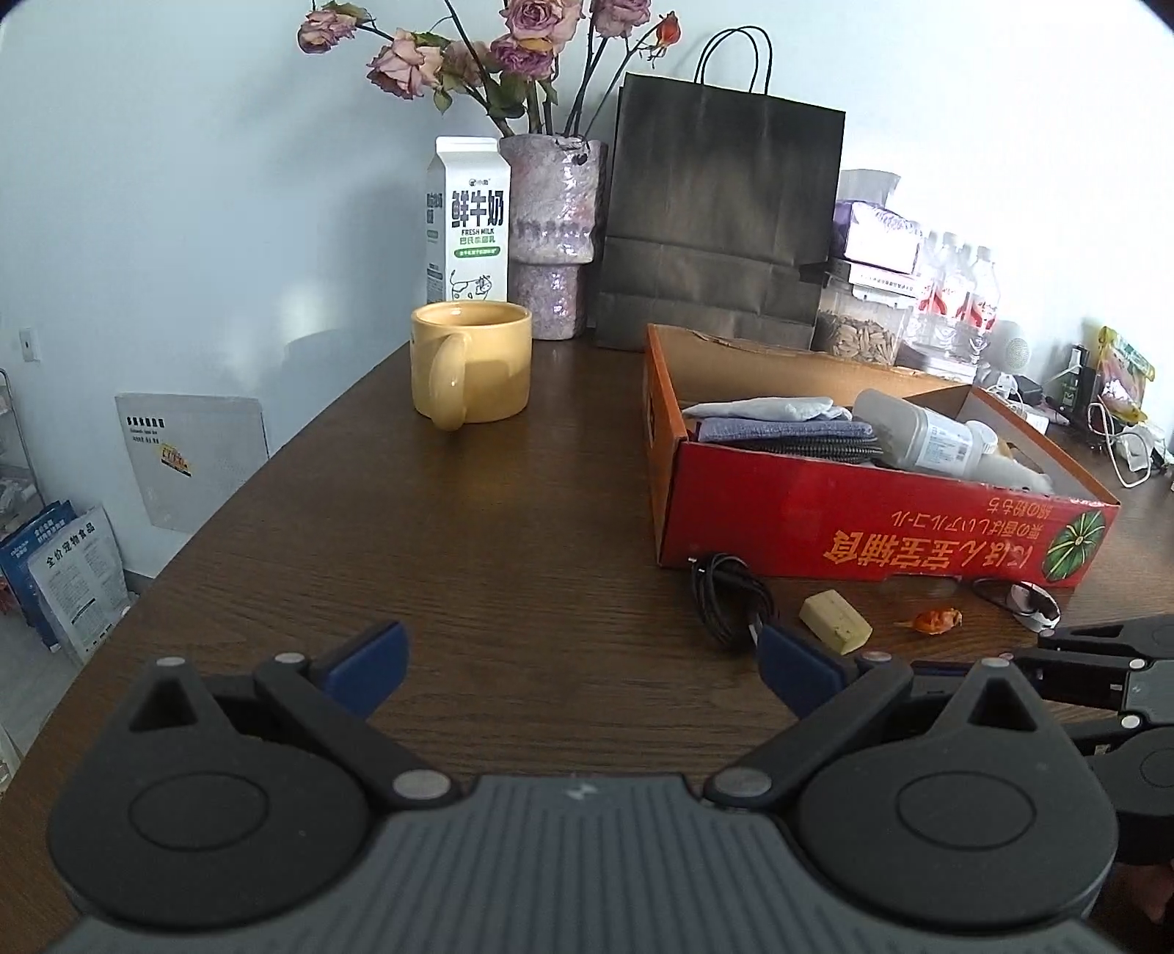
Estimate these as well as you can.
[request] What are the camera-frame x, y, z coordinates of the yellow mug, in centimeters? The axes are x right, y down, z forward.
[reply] (-7.8, -9.0, 37.7)
